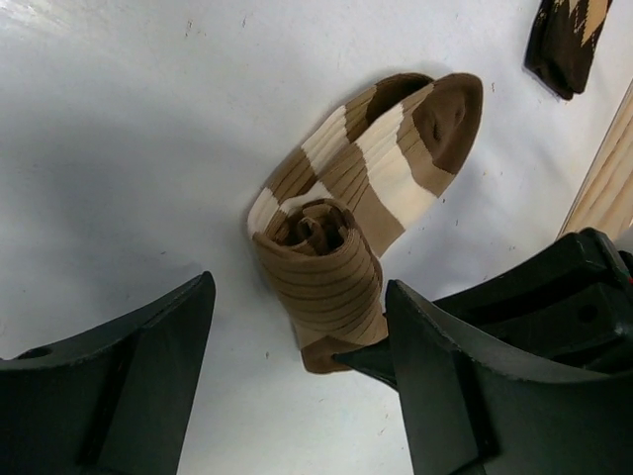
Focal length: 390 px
(1) With pixel rows counted downward from the top edge, which has the smaller row number, the brown-and-cream striped knit sock at (381, 158) or the dark brown argyle sock at (568, 25)?
Solution: the dark brown argyle sock
(2) If someone at the camera is told to take the rightmost of the two, which do they pick, the dark brown argyle sock at (568, 25) or the brown-and-cream striped knit sock at (381, 158)?
Solution: the dark brown argyle sock
(3) In image coordinates where x increases rightward, what sign, positive or negative, does the horizontal displacement from the dark brown argyle sock at (568, 25) to the brown-and-cream striped knit sock at (381, 158) have?
Solution: negative
